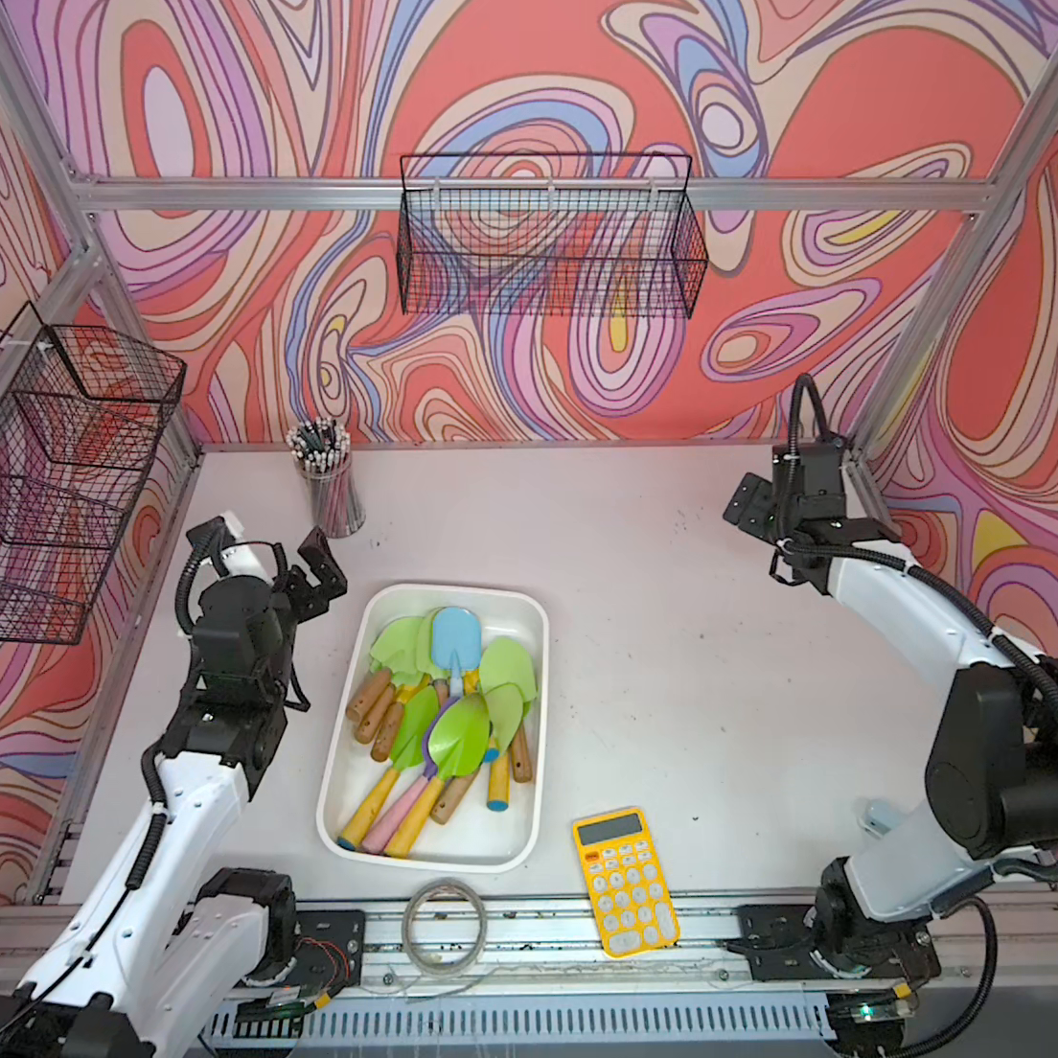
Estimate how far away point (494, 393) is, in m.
1.190
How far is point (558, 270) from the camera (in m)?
1.030
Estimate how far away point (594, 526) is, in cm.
111.6
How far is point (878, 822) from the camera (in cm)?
80.7
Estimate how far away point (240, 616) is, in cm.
57.5
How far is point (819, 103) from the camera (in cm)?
84.1
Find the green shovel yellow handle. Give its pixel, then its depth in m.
(457, 742), 0.850 m
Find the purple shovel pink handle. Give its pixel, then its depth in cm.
(379, 837), 80.0 cm
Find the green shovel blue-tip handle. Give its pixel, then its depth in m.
(505, 712), 0.900 m
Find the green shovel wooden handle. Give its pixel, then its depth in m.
(402, 653), 0.947 m
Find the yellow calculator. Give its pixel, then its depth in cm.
(632, 908), 76.9 cm
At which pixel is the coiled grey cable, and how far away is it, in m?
(411, 899), 0.765 m
